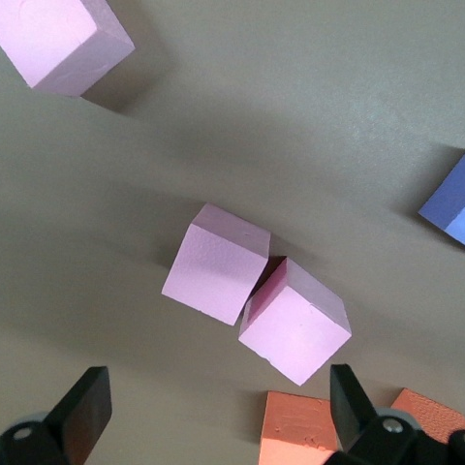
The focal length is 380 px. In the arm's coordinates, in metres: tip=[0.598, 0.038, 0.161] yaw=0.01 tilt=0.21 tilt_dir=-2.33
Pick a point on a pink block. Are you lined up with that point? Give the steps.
Pink block: pixel (295, 325)
Where the gripper would land: (249, 280)
Gap right in the image ≈ 0.033 m
Gap up in the image ≈ -0.034 m
Image right, in the arm's axes = (cos(yaw), sin(yaw)) = (cos(0.01), sin(0.01)) = (1.000, 0.010)
Image up, in the arm's axes = (-sin(yaw), cos(yaw)) = (-0.010, 1.000)
Move = gap right × image right + gap up × image up = 0.033 × (1.000, 0.010) + (-0.034) × (-0.010, 1.000) = (0.033, -0.034) m
Target = tip + move = (0.598, 0.038) + (0.033, -0.034) = (0.631, 0.004) m
Distance to move = √(0.033² + (-0.034)²) = 0.047 m
Lined up (within 0.02 m)? 0.047 ≥ 0.02, so no
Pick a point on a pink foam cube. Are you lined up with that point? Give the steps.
Pink foam cube: pixel (222, 257)
Where the gripper would land: (249, 280)
Gap right in the image ≈ -0.019 m
Gap up in the image ≈ 0.017 m
Image right, in the arm's axes = (cos(yaw), sin(yaw)) = (cos(0.01), sin(0.01)) = (1.000, 0.010)
Image up, in the arm's axes = (-sin(yaw), cos(yaw)) = (-0.010, 1.000)
Move = gap right × image right + gap up × image up = -0.019 × (1.000, 0.010) + 0.017 × (-0.010, 1.000) = (-0.019, 0.017) m
Target = tip + move = (0.598, 0.038) + (-0.019, 0.017) = (0.579, 0.055) m
Distance to move = √((-0.019)² + 0.017²) = 0.025 m
Lined up (within 0.02 m)? 0.025 ≥ 0.02, so no
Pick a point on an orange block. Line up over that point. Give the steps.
Orange block: pixel (438, 418)
Where the gripper would land: (249, 280)
Gap right in the image ≈ 0.156 m
Gap up in the image ≈ -0.137 m
Image right, in the arm's axes = (cos(yaw), sin(yaw)) = (cos(0.01), sin(0.01)) = (1.000, 0.010)
Image up, in the arm's axes = (-sin(yaw), cos(yaw)) = (-0.010, 1.000)
Move = gap right × image right + gap up × image up = 0.156 × (1.000, 0.010) + (-0.137) × (-0.010, 1.000) = (0.157, -0.135) m
Target = tip + move = (0.598, 0.038) + (0.157, -0.135) = (0.755, -0.097) m
Distance to move = √(0.157² + (-0.135)²) = 0.207 m
Already lined up (within 0.02 m)? 0.207 ≥ 0.02, so no
